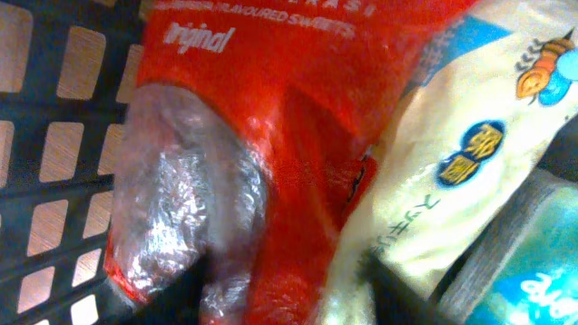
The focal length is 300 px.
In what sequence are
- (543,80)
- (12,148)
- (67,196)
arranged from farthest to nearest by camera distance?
1. (67,196)
2. (12,148)
3. (543,80)

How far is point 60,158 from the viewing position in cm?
11.1

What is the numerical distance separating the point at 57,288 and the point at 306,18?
0.166 meters

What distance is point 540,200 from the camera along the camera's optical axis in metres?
0.088

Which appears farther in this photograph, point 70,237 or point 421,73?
point 70,237

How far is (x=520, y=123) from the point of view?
3.06 inches

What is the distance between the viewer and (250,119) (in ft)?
0.256

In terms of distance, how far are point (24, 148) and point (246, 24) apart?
0.085 meters

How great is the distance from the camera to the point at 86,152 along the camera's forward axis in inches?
4.75

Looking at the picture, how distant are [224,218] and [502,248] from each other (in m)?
0.090

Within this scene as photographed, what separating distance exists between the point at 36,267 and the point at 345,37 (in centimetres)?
15.4

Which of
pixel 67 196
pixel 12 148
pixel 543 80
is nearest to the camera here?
pixel 543 80

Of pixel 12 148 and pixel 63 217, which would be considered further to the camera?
pixel 63 217

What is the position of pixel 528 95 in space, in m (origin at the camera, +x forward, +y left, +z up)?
(0.075, -0.062, 0.017)

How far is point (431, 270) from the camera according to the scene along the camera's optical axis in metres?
0.095

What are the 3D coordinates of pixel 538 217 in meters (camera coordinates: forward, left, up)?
(0.088, -0.076, -0.017)

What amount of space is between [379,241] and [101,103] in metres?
0.115

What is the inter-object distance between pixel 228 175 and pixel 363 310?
0.199 feet

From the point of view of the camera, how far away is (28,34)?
3.30 inches

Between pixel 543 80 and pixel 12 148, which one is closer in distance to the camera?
pixel 543 80

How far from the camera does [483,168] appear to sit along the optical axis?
0.268 feet

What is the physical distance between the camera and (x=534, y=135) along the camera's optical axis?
79 mm

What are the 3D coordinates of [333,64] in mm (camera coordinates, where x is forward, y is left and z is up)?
(77, -12, 25)
